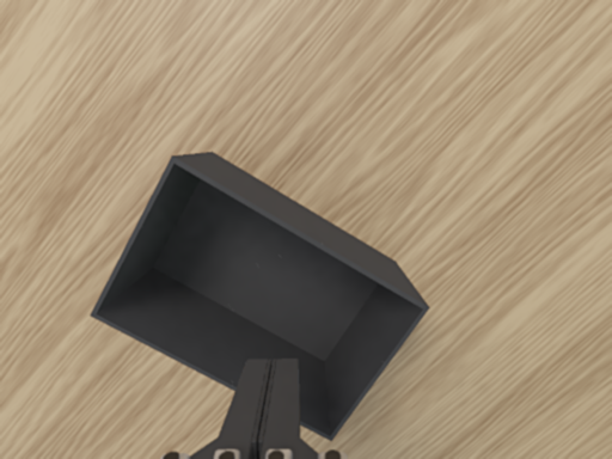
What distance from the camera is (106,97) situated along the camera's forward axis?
0.233m

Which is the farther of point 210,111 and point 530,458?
point 530,458

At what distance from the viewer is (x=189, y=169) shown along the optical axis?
16.9cm

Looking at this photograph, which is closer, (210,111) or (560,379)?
(210,111)

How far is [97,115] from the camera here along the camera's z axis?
0.235 metres

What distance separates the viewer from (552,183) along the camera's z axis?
0.243 meters

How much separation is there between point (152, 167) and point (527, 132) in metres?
0.238

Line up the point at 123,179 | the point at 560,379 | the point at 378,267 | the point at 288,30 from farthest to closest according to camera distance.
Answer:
the point at 560,379, the point at 123,179, the point at 288,30, the point at 378,267

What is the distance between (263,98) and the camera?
0.232m

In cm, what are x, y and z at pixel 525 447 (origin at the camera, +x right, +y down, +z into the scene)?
(16.8, 16.7, 28.9)

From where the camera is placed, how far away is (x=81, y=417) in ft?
0.935

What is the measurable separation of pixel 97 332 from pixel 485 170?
28.8 centimetres

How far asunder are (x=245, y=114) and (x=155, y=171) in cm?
6.9

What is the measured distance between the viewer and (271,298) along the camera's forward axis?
0.259 m

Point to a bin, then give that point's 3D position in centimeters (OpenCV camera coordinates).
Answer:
(258, 288), at (-3.2, 4.0, 25.7)

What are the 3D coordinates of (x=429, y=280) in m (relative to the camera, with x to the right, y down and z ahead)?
(0.085, 0.035, 0.259)

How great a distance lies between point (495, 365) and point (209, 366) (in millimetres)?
204

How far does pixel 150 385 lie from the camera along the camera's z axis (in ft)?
0.913
